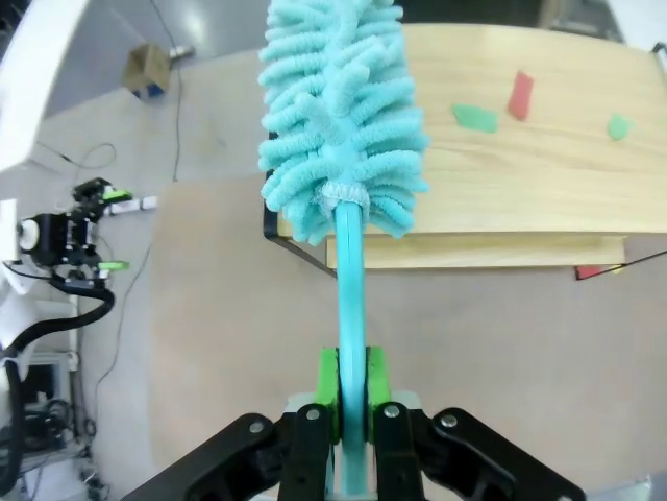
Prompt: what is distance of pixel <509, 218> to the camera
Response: Around 24.0 cm

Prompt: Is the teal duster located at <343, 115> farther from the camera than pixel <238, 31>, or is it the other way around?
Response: Pixel <238, 31>

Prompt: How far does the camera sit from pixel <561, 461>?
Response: Around 46.0 cm

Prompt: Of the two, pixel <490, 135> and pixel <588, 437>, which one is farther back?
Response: Pixel <588, 437>

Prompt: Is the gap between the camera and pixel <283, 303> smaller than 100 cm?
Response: Yes

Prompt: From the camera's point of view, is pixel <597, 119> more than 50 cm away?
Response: No

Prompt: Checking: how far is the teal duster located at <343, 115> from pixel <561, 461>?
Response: Around 62.0 cm

